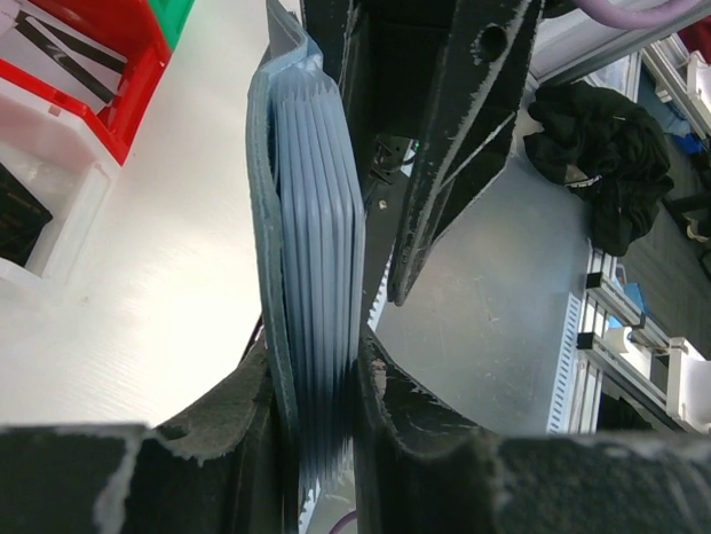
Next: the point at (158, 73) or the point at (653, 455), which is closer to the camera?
the point at (653, 455)
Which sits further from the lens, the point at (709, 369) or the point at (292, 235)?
the point at (709, 369)
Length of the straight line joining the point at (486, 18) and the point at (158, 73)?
about 364 millimetres
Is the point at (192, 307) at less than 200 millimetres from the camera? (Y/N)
N
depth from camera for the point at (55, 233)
about 354 millimetres
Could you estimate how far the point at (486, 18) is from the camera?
about 135 millimetres
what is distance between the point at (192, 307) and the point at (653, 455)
about 438 millimetres
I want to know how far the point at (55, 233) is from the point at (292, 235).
about 349 millimetres
